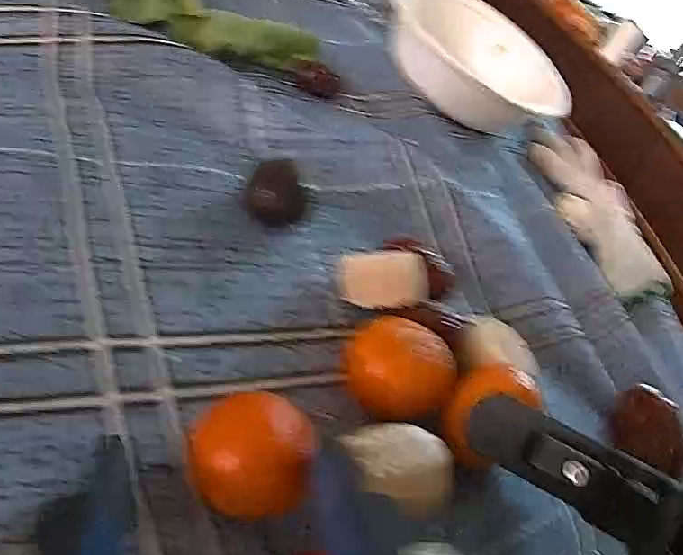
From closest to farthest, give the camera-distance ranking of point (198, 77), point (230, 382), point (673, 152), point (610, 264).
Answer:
1. point (230, 382)
2. point (198, 77)
3. point (610, 264)
4. point (673, 152)

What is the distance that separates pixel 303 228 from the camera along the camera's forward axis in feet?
0.683

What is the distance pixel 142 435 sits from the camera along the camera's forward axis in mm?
126

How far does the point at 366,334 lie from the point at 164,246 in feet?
0.222

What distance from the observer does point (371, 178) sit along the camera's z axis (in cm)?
24.7

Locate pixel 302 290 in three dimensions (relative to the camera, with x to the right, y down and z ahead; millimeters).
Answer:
(-13, 4, 188)

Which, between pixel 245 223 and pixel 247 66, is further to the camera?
pixel 247 66

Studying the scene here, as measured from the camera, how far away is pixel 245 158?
214 millimetres

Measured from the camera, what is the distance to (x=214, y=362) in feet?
0.495

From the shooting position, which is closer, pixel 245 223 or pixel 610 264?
pixel 245 223

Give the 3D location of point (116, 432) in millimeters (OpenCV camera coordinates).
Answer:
(-53, 38, 122)

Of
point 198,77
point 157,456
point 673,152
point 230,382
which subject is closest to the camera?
point 157,456

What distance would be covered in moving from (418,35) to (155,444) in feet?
0.967

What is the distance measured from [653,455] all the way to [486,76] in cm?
30.8

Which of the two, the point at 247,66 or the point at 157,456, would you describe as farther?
the point at 247,66

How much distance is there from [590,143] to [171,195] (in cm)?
73.5

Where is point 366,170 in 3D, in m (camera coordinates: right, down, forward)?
(0.012, -0.048, 0.248)

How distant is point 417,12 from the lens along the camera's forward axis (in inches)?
14.82

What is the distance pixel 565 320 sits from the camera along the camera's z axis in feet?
0.890

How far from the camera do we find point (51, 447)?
0.361ft

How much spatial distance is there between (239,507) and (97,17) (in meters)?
0.227

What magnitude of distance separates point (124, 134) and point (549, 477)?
0.580 feet

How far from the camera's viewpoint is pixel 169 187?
0.181 m
